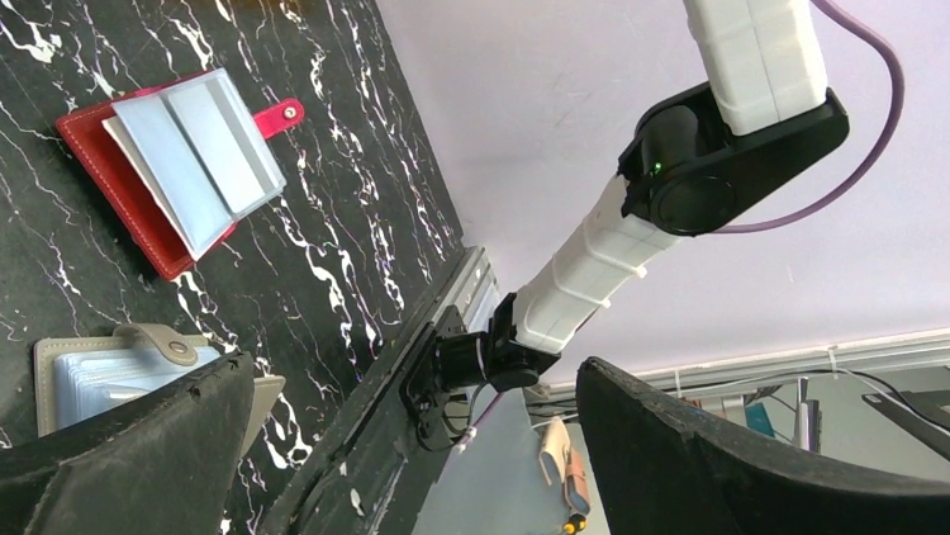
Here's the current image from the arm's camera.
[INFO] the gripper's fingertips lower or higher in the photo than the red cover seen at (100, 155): Lower
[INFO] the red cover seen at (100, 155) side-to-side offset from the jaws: Left: 17.6 centimetres
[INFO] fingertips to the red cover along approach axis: 17.2 centimetres
